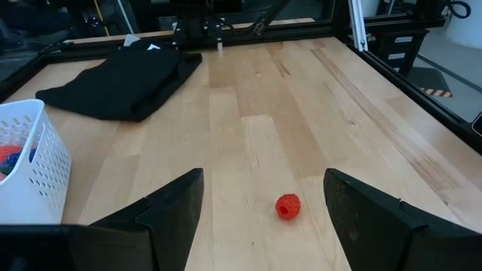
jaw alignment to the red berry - 0.031 m right, then 0.085 m down.
